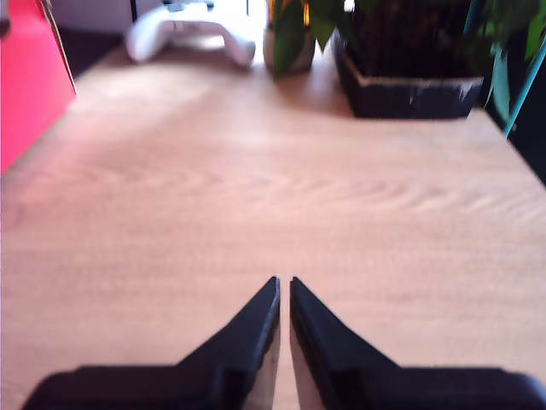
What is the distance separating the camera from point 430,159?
13.49 inches

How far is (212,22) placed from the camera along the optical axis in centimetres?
47.5

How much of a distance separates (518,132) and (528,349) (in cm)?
41.1

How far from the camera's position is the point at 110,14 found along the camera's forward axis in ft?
1.774

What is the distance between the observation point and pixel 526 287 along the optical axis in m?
0.241

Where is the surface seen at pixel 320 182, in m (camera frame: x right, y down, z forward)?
(0.034, -0.018, 0.314)

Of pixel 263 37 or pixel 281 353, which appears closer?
pixel 281 353

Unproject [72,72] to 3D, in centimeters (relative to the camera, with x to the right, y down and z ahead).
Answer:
(-24.0, -15.6, 45.7)

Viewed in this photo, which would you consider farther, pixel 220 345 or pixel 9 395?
pixel 9 395

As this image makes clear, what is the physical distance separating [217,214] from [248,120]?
139 mm

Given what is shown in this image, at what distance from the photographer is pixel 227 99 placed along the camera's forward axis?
1.366 feet

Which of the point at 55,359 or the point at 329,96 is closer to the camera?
the point at 55,359

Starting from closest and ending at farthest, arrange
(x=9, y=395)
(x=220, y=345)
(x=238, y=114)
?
(x=220, y=345), (x=9, y=395), (x=238, y=114)

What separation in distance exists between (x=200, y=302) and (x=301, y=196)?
0.117 metres

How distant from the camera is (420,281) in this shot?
0.242 meters

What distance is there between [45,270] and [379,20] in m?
0.372

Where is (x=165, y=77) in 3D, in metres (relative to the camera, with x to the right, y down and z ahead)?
(-0.131, -0.149, 0.454)

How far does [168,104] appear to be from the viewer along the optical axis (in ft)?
1.329

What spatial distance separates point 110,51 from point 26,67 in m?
0.211

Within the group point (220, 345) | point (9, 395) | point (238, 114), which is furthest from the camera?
point (238, 114)

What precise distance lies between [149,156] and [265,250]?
146 mm

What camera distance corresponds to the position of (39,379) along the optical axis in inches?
7.52

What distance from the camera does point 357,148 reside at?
1.156ft
